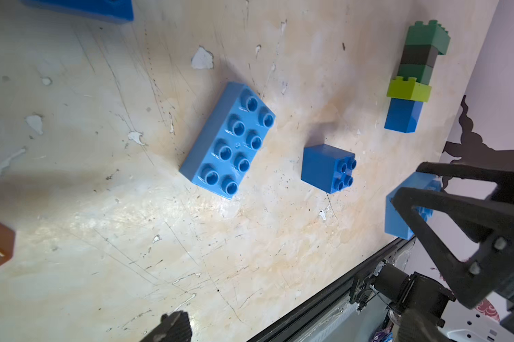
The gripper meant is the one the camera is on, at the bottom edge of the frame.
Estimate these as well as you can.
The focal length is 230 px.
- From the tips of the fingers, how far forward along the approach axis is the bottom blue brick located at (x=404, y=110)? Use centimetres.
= 25.3
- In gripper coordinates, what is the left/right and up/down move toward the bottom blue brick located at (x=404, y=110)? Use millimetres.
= 147 right / 46 up
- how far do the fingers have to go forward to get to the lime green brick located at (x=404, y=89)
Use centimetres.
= 24.4
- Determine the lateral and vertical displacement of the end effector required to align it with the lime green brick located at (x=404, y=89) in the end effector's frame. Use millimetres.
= 138 right / 70 up
